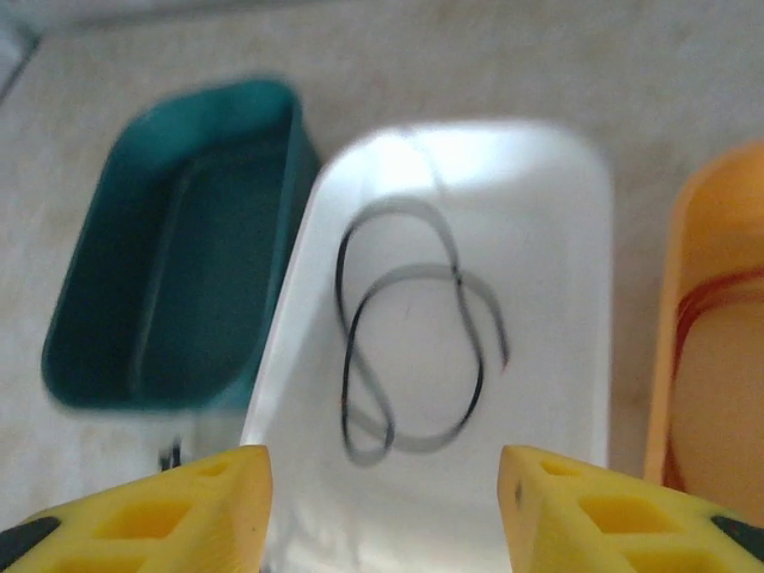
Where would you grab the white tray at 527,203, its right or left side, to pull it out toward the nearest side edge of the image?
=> right
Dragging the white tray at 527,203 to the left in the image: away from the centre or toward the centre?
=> toward the centre
